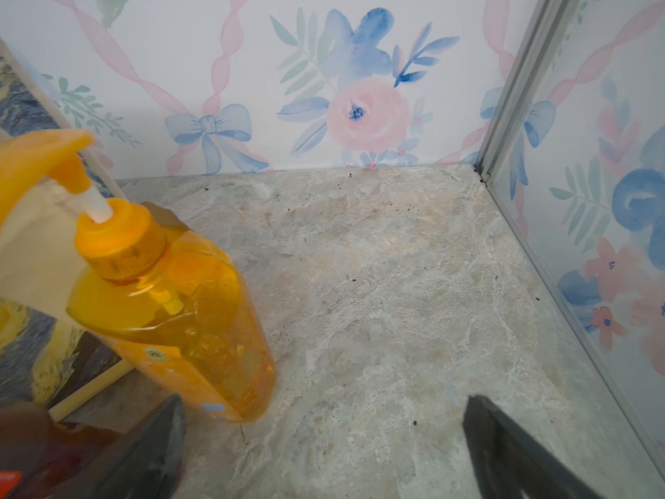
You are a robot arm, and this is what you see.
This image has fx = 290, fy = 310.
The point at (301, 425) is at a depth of 28.7 cm.
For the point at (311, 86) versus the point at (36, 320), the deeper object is the point at (311, 86).
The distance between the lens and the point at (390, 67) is 45.1 cm.
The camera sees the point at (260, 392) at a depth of 26.5 cm.
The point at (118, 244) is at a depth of 13.7 cm.
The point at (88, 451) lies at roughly 17.4 cm from the camera.
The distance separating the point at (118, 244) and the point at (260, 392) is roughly 18.0 cm.
